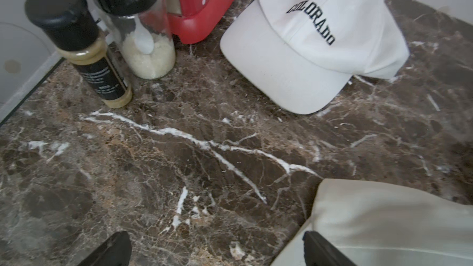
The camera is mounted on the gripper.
- Compute the distance from the fingertips to the black cap at column 56, row 5. [cm] Return JSON.
- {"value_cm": 18.3}
